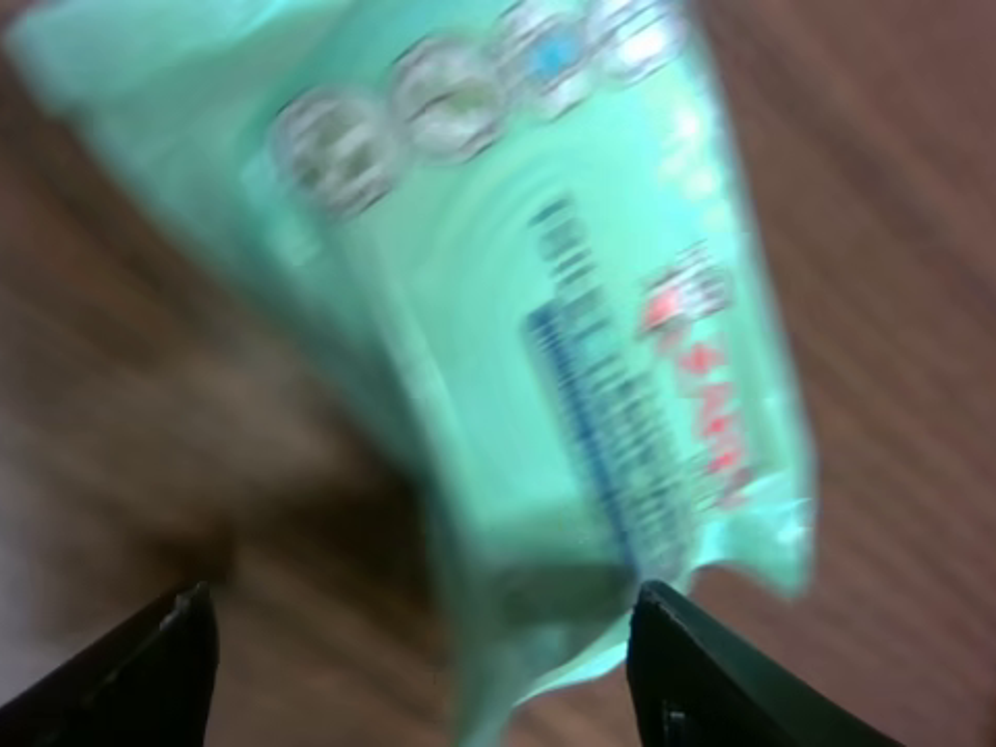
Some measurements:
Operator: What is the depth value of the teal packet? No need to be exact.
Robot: approximately 0.08 meters
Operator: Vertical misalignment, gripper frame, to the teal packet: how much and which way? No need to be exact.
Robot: up 0.06 meters
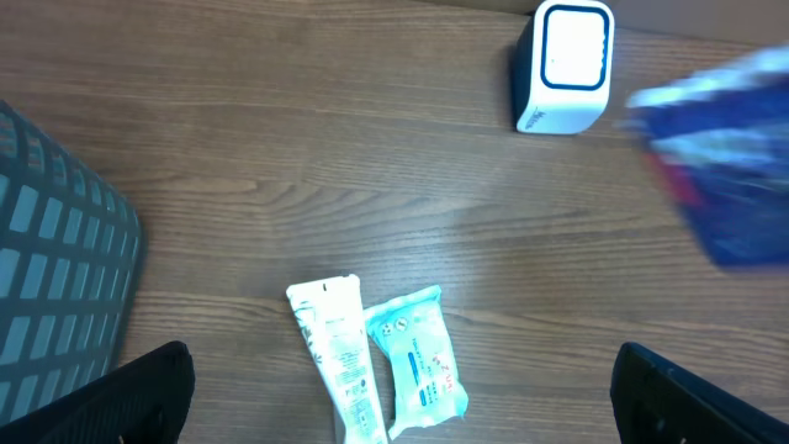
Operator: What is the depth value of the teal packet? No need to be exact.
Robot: approximately 0.39 meters
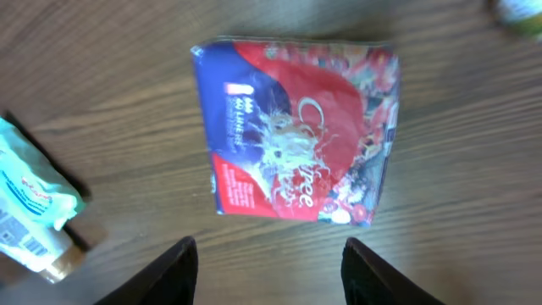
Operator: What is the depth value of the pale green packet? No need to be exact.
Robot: approximately 0.29 meters
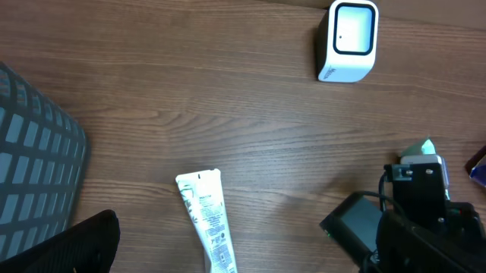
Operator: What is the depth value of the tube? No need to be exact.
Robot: approximately 0.38 meters
